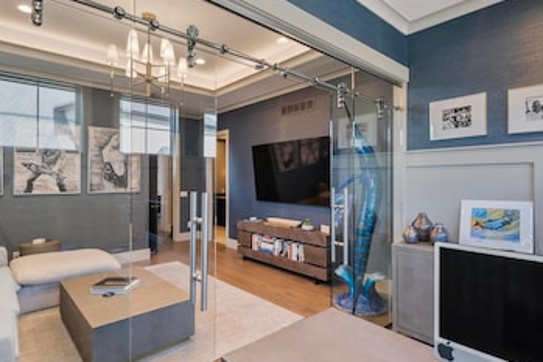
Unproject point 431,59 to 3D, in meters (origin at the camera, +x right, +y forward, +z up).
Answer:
(1.48, 2.84, 1.08)

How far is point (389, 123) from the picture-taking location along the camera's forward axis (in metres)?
3.15

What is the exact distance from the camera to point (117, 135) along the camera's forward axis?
2.38 metres

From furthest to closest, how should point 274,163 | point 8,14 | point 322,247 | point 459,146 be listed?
point 274,163 > point 322,247 > point 459,146 > point 8,14

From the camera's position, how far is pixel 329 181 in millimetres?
4222

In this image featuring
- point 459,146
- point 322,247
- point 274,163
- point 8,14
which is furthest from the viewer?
point 274,163

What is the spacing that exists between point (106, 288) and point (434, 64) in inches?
131

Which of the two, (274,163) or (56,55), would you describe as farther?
(274,163)

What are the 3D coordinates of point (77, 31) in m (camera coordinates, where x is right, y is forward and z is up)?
(-1.24, 2.16, 0.95)

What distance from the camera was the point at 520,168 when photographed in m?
2.30

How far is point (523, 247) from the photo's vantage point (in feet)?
7.09

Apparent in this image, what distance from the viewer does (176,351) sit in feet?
7.73

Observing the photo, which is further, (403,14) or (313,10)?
(403,14)

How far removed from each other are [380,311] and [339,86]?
230 centimetres

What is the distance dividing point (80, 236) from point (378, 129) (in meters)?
2.84

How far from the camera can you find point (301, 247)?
4.24m

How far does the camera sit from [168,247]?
2498mm

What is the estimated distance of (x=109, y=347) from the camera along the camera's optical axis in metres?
1.99

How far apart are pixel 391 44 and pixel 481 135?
3.67 ft

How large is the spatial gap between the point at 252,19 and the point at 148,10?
0.67 meters

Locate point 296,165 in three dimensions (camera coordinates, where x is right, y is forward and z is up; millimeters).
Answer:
(416, 4714, 194)

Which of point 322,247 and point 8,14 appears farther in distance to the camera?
point 322,247

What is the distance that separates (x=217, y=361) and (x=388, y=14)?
10.4 feet
